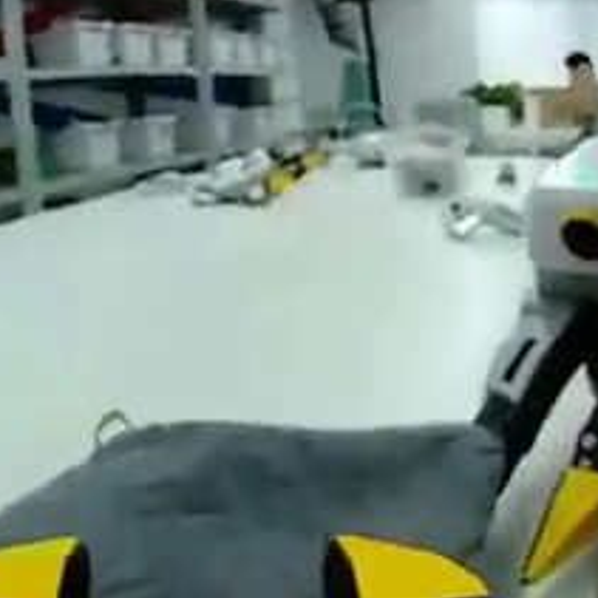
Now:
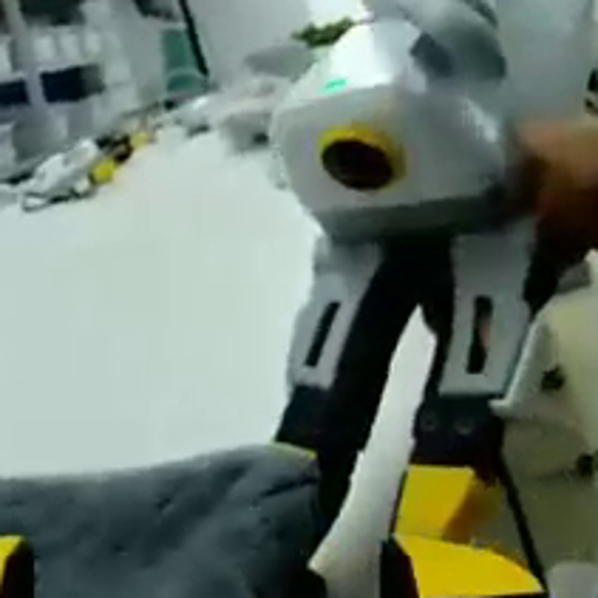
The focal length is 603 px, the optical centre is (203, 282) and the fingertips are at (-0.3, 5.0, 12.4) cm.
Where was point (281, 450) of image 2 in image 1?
[481, 431]
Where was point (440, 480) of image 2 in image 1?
[588, 483]
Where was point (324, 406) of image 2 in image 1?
[512, 414]
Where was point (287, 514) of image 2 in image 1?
[494, 473]
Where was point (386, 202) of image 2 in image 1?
[595, 272]
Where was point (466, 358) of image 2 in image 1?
out of view
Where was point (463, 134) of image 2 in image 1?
out of view
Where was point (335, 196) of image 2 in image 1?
[560, 259]
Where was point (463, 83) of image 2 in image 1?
out of view
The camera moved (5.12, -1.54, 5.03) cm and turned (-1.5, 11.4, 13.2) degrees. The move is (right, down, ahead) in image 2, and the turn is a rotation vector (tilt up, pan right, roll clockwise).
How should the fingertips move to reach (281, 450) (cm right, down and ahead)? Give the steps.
Same point in image 1: (481, 431)
Lens distortion: too large to triangulate
Estimated depth: about 17.9 cm
Right of the camera: about 2.4 cm
Down from the camera: about 5.2 cm
Offset = (right, down, depth) - fingertips = (2.4, 5.2, 17.9) - (-0.3, 5.0, 12.4) = (2.7, 0.2, 5.5) cm
Would closing now pinch that exact spot? no
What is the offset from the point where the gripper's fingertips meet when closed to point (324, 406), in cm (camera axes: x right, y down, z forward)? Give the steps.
Same point in image 1: (512, 414)
Lens distortion: too large to triangulate
Estimated depth: about 20.8 cm
Right of the camera: about 4.3 cm
Down from the camera: about 4.4 cm
Offset = (right, down, depth) - fingertips = (4.3, 4.4, 20.8) - (-0.3, 5.0, 12.4) = (4.6, -0.6, 8.4) cm
Would closing now pinch that exact spot? no
